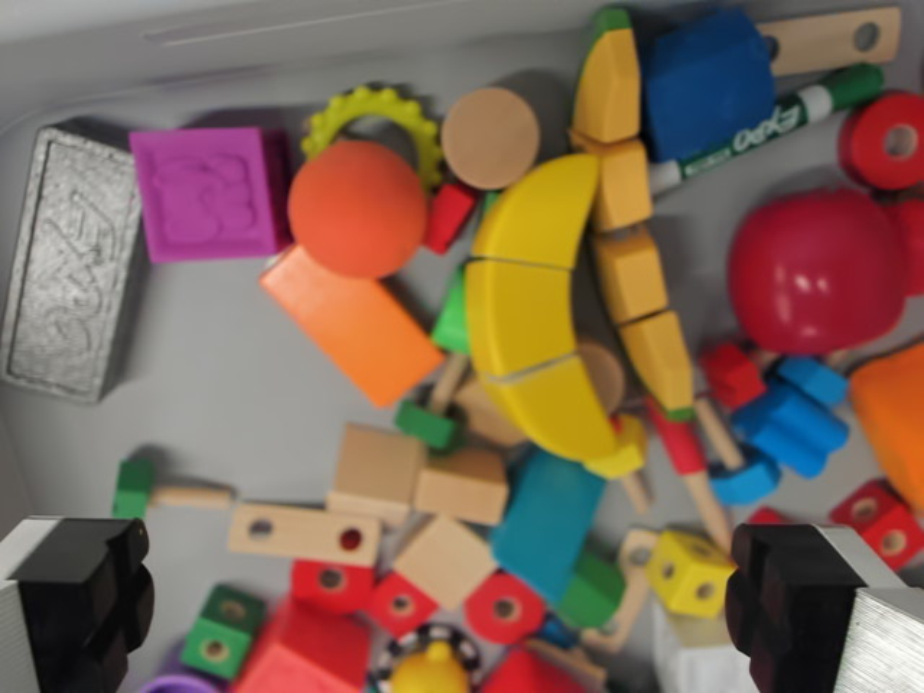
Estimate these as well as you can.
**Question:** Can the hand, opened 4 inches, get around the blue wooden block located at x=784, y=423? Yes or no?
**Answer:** Yes

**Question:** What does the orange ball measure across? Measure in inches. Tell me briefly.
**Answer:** 2.2 inches, roughly.

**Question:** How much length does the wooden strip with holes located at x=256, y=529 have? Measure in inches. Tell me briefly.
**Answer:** 3.2 inches end to end.

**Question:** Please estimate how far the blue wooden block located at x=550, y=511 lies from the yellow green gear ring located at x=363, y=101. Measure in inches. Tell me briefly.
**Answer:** About 8.8 inches.

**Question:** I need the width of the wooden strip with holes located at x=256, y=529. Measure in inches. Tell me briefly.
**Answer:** 1.0 inches

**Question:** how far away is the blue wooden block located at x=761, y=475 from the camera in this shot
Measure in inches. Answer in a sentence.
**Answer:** I'd say 15.0 inches.

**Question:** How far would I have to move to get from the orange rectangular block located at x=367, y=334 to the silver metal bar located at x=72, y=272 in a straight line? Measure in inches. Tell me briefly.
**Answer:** 5.5 inches

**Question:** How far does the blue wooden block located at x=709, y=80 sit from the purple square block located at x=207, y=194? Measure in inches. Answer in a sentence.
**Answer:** I get 8.6 inches.

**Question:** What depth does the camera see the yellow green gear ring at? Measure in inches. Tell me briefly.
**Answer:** About 13.2 inches.

